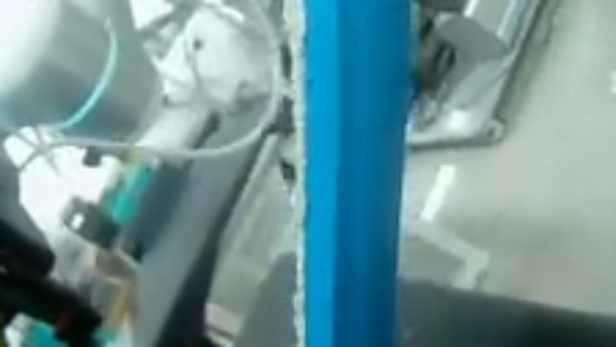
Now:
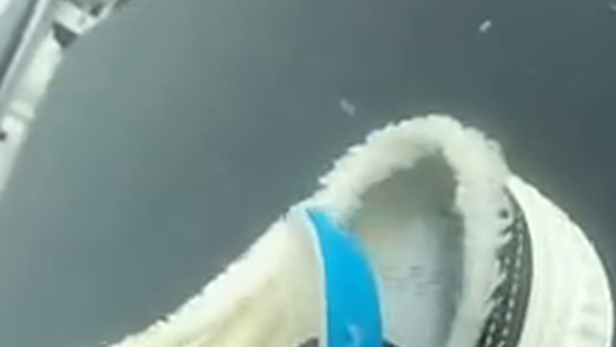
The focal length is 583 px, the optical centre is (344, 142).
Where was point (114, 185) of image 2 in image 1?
out of view
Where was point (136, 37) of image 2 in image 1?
hidden
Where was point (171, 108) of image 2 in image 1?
out of view
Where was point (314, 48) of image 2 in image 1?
out of view
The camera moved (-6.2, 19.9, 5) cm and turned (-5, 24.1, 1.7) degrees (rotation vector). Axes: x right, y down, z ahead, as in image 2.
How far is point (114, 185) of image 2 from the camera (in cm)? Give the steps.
In image 1: out of view, so can't triangulate
Estimated depth ≈ 33.5 cm
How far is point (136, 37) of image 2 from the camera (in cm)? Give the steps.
In image 1: hidden, so can't triangulate
Estimated depth ≈ 43.5 cm
